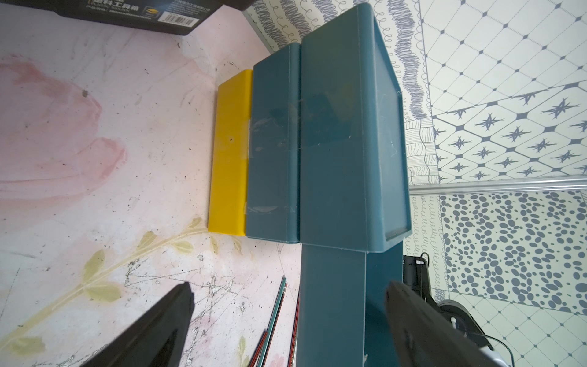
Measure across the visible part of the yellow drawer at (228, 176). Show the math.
Real size ≈ 19.5 cm
Opposite edges: (226, 234), (233, 76)
Apparent size = √((233 − 226)² + (234 − 76)²) = 158 px
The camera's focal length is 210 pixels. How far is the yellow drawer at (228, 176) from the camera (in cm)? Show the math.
Distance from the camera = focal length × real size ÷ apparent size = 210 × 19.5 ÷ 158 = 25.9 cm
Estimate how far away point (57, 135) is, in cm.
17.9
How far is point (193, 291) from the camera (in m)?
0.264
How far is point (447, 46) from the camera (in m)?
0.388
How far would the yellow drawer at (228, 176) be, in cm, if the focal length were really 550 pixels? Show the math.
Distance from the camera = focal length × real size ÷ apparent size = 550 × 19.5 ÷ 158 = 67.9 cm
